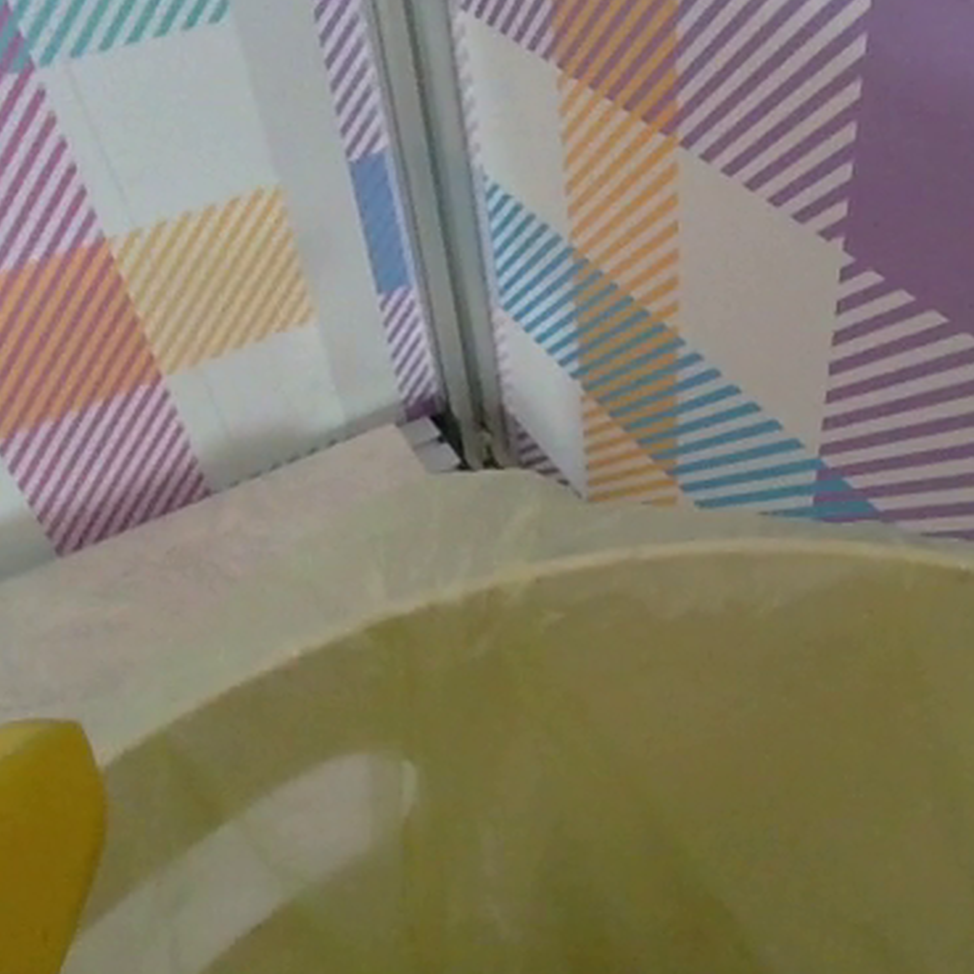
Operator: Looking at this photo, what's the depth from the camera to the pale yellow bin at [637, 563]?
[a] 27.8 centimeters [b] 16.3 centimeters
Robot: b
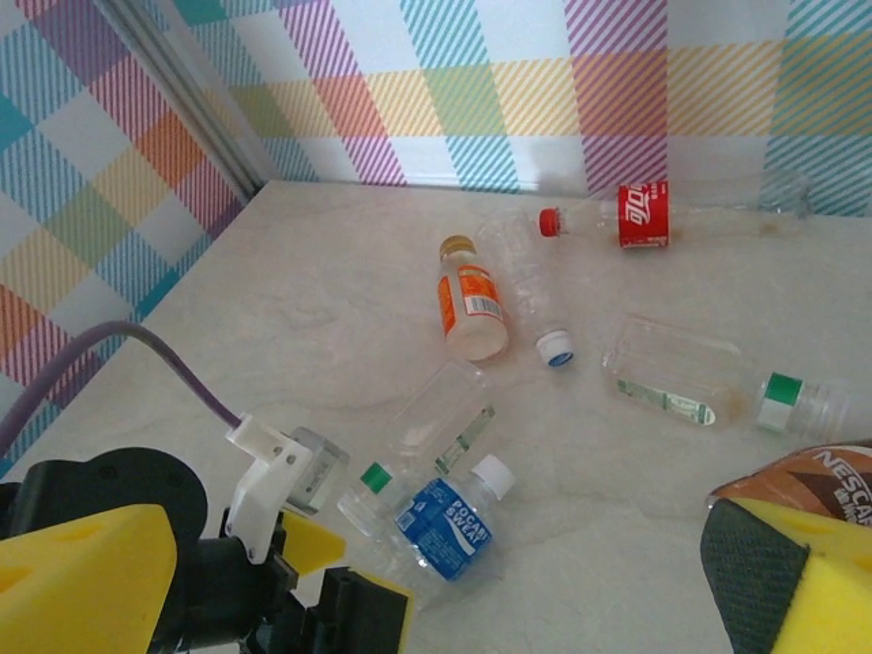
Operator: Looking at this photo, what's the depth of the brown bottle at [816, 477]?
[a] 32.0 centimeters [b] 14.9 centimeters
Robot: a
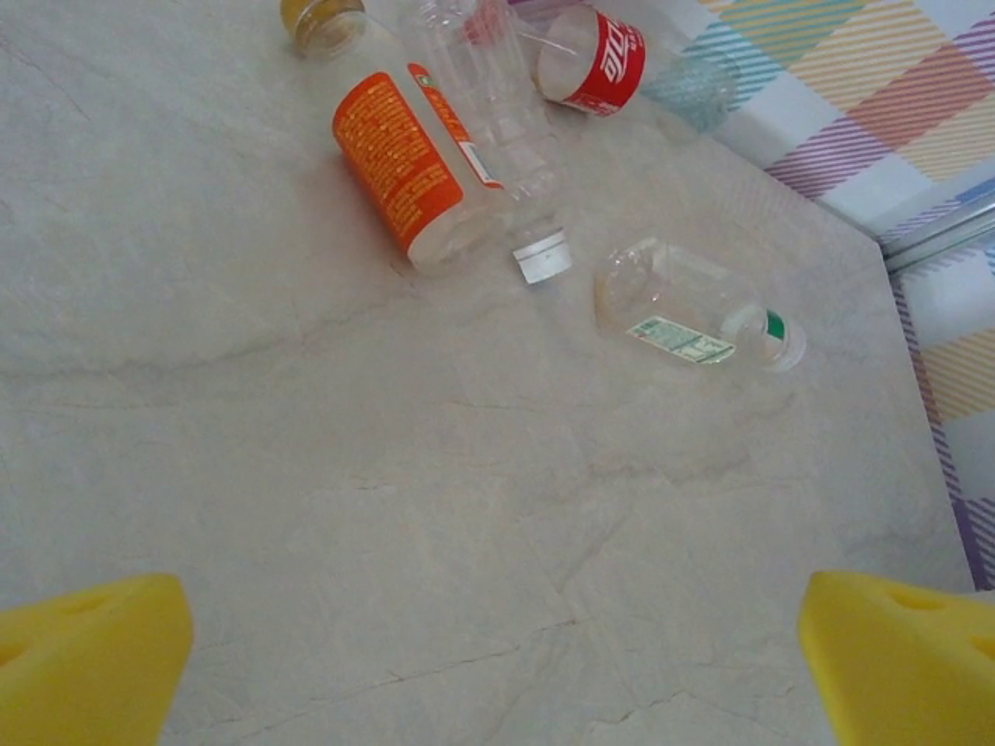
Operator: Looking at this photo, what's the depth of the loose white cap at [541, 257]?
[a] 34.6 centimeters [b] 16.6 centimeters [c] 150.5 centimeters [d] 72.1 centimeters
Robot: a
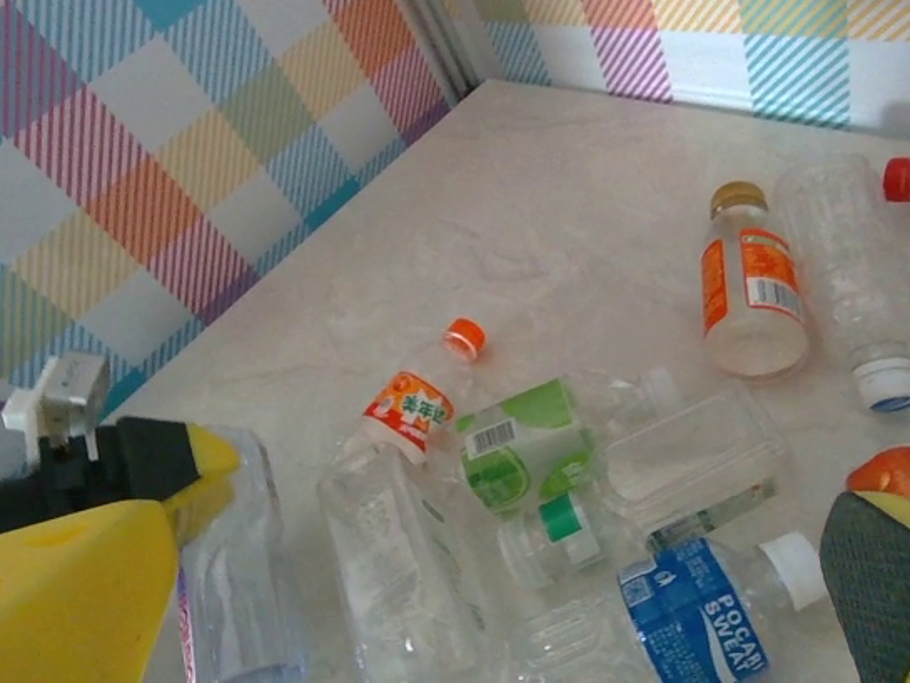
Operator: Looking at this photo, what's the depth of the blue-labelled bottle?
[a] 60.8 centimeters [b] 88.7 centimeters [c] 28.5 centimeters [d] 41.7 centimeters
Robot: c
